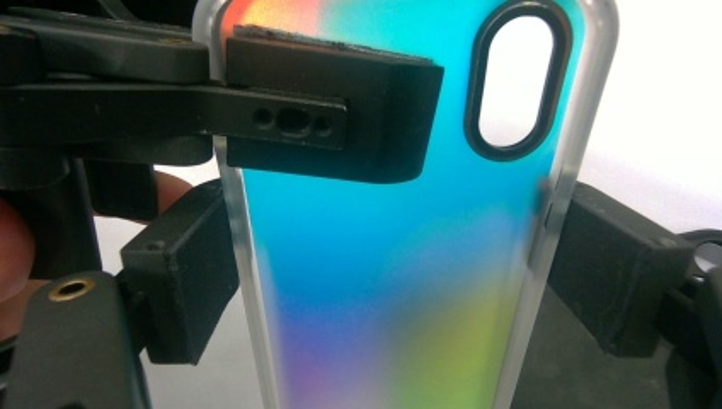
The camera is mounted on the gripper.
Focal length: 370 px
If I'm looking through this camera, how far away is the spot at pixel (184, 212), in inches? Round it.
I'd say 3 in.
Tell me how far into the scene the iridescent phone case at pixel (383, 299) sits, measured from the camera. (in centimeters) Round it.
Close to 10 cm.
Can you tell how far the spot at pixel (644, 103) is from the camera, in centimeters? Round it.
Close to 23 cm.
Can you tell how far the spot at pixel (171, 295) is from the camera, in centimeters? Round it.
Estimated at 7 cm.
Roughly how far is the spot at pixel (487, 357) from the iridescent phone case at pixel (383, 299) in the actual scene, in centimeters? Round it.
Somewhere around 4 cm.
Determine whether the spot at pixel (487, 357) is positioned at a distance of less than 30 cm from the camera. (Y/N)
Y.
